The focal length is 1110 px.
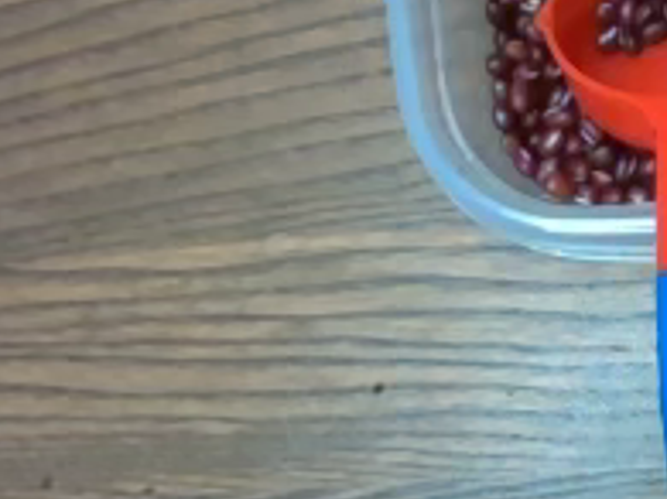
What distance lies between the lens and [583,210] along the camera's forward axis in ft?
0.739

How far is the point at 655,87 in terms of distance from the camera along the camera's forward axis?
0.844 ft

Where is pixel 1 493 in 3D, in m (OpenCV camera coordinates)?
(-0.096, 0.074, 0.362)

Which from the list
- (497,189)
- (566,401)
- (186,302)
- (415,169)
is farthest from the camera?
(186,302)

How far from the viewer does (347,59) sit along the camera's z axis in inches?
13.00

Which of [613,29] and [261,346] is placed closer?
[613,29]

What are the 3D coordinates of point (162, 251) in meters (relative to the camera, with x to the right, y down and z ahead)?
(-0.048, 0.001, 0.348)

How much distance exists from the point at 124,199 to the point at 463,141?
0.142 m

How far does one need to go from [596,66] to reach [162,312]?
0.152m

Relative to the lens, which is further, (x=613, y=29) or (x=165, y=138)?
(x=165, y=138)

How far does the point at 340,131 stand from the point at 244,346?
0.223 feet

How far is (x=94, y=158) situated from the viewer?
35.9 cm

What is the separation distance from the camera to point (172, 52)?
0.352 m

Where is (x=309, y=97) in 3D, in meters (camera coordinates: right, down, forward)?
(-0.005, -0.044, 0.334)

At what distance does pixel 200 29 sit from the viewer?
0.349 m

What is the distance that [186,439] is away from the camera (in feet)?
1.116

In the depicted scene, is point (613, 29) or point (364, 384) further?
point (364, 384)

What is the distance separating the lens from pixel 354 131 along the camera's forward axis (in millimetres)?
327

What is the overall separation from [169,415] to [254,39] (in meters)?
0.113

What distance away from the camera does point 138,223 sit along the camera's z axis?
352 millimetres

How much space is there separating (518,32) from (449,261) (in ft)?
0.234

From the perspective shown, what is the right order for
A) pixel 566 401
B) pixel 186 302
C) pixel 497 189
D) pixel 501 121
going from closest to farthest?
pixel 497 189 → pixel 501 121 → pixel 566 401 → pixel 186 302

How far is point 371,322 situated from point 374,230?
2.6 cm
